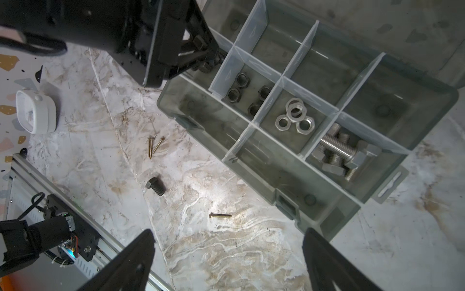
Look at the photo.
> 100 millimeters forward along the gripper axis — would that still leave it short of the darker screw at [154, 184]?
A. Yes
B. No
A
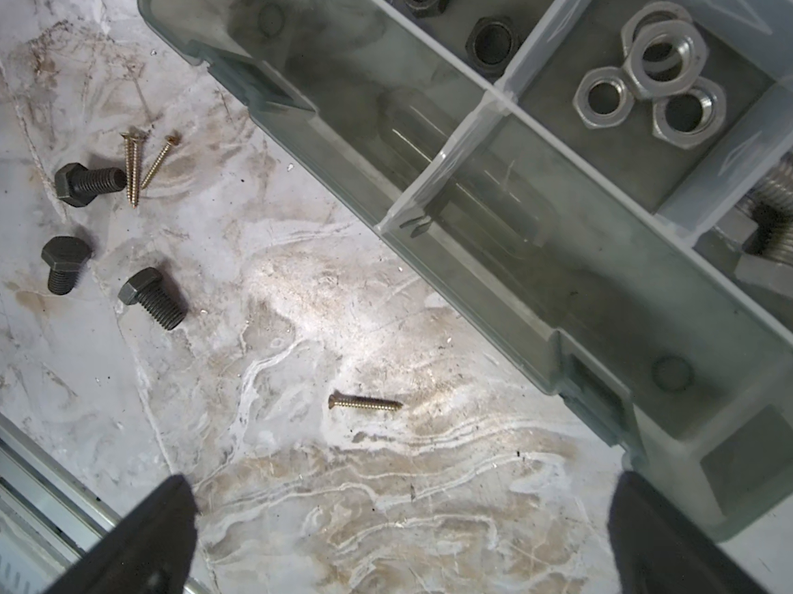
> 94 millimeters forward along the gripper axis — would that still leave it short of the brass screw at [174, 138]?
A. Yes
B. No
A
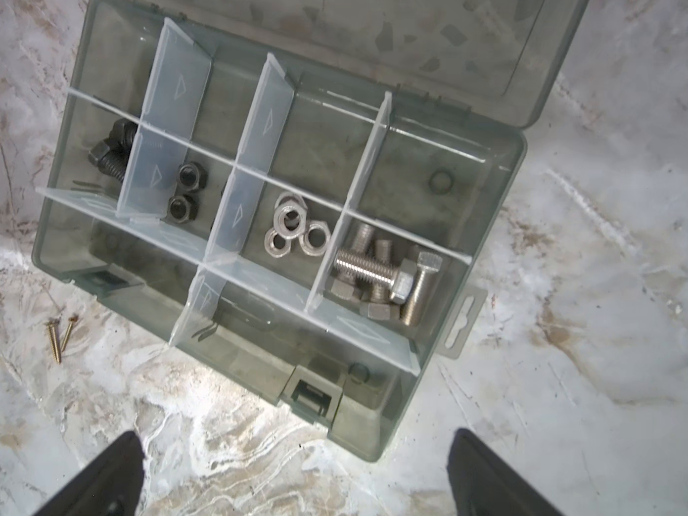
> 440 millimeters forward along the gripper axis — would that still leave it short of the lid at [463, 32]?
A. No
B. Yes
A
